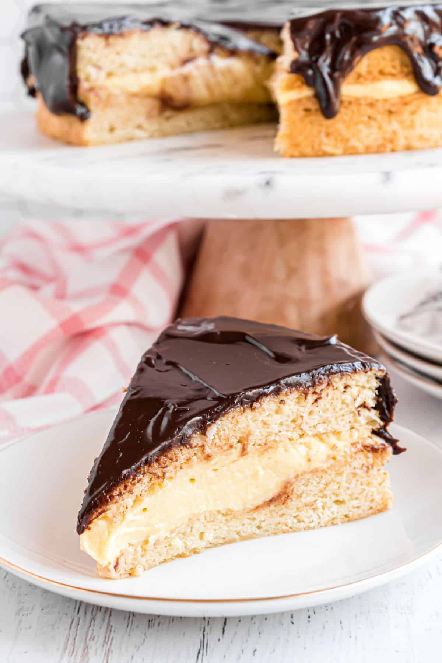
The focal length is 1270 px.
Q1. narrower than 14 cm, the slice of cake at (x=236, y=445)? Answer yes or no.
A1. yes

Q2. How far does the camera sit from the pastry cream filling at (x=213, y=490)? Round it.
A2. roughly 41 cm

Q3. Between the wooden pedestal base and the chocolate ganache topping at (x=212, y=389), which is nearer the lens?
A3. the chocolate ganache topping

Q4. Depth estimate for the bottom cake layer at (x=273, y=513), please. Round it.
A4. roughly 41 cm

